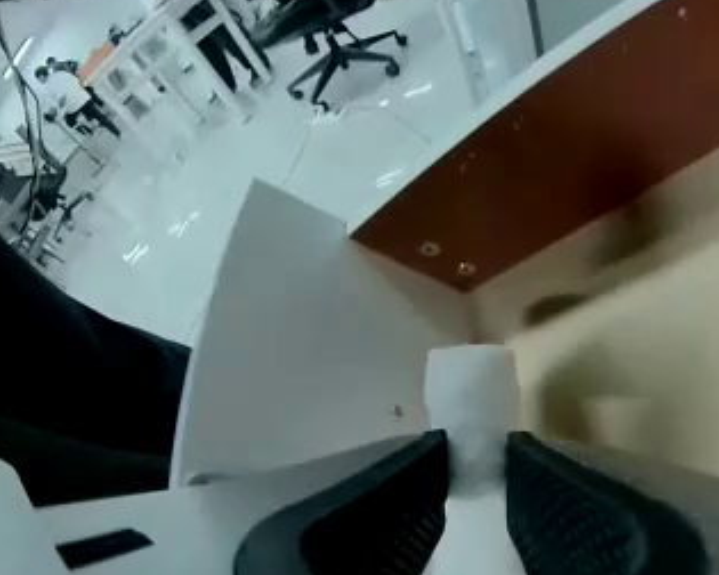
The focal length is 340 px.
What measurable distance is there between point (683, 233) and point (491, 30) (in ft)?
1.981

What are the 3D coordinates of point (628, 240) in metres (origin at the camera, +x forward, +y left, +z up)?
(0.138, -0.137, 0.023)

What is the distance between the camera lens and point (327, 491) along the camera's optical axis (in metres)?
0.074

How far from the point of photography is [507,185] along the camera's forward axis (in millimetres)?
148

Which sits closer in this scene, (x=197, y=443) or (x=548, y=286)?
(x=197, y=443)

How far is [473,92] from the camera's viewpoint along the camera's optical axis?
37.58 inches

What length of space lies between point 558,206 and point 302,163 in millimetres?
1226

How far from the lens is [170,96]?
6.031ft

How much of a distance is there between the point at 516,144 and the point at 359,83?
1.475 m

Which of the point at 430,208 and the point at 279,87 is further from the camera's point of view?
the point at 279,87

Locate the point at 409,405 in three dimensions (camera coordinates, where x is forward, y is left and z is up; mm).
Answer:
(164, -22, -57)

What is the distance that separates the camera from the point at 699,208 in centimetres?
10.8

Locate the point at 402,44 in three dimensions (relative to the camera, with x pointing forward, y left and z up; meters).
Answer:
(1.392, -0.138, 1.135)

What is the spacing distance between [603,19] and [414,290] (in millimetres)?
165

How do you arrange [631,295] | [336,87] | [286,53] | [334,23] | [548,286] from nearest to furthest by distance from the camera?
[631,295] < [548,286] < [334,23] < [336,87] < [286,53]

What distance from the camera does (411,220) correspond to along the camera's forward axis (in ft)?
0.574

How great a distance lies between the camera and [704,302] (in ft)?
0.332

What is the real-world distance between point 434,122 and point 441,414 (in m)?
1.140

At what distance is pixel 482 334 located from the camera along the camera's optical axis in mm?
208

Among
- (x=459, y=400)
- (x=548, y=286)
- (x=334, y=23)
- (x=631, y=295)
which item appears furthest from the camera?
(x=334, y=23)

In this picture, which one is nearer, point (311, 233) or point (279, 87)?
point (311, 233)

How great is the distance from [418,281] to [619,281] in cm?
11.5

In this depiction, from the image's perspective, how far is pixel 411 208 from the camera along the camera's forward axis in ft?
0.553
